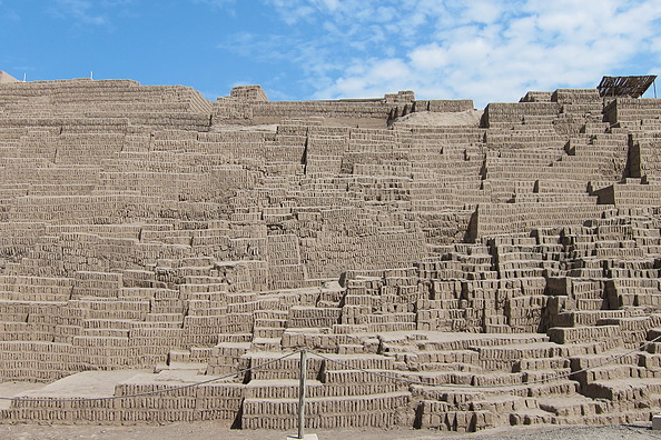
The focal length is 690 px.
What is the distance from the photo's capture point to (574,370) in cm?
1111

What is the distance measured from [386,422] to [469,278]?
4129 millimetres

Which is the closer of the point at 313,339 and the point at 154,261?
the point at 313,339

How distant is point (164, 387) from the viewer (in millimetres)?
10851

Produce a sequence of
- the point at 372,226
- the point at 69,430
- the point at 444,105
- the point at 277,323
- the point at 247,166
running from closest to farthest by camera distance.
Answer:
the point at 69,430
the point at 277,323
the point at 372,226
the point at 247,166
the point at 444,105

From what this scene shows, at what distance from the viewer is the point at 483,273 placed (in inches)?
531

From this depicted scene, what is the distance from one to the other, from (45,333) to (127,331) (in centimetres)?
169

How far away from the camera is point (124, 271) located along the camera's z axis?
1460cm

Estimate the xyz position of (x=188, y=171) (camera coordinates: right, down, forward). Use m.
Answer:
(-3.74, -1.28, 18.15)

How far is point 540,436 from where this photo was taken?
29.0 ft

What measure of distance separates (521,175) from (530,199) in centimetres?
151

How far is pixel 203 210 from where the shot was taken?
16.7 metres

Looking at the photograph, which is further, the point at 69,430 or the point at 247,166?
the point at 247,166

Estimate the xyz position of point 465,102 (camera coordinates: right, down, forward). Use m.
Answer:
(4.41, -3.83, 22.47)

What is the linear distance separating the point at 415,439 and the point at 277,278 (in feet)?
19.9

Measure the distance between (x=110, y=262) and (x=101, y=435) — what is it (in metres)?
5.46

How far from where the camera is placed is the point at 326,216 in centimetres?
1579

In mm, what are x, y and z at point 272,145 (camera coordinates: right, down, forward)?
(-1640, -2108, 19290)

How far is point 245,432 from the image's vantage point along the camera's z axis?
10.2 meters

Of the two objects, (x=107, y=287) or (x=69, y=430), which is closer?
(x=69, y=430)

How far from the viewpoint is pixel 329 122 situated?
22098mm

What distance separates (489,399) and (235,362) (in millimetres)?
4202

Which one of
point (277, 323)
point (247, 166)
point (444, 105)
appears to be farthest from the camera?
point (444, 105)
